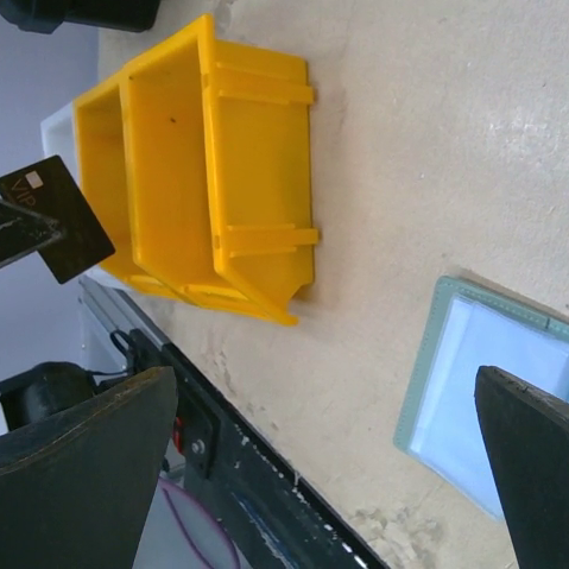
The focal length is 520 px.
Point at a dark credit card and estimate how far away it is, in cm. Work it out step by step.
Pixel: (37, 188)
Endpoints: (25, 167), (87, 269)
Span in pixels = √((87 − 25)² + (269 − 167)²) = 119 px
Real span ≈ 8.3 cm
Depth = focal length × real span ÷ span in pixels = 520 × 8.3 ÷ 119 = 36.3 cm
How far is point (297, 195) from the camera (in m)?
0.333
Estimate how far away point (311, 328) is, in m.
0.361
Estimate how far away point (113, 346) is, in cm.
64.6
